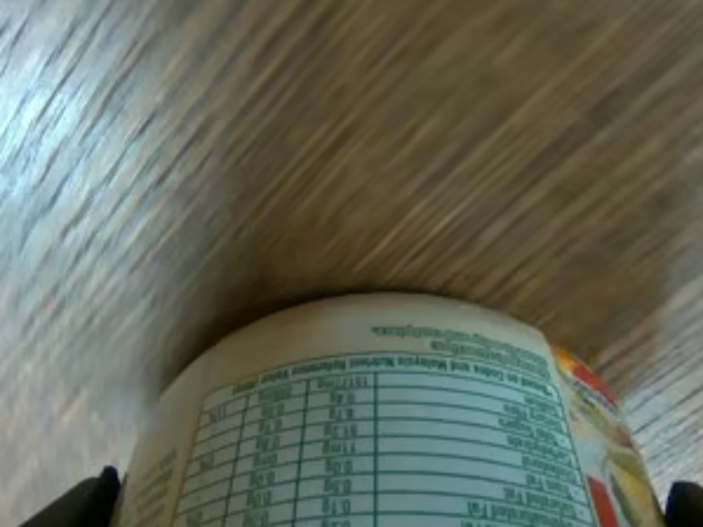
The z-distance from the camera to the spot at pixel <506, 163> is 0.085 meters.
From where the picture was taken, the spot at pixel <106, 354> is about 0.106 meters away.
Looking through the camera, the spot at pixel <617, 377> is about 0.103 meters away.
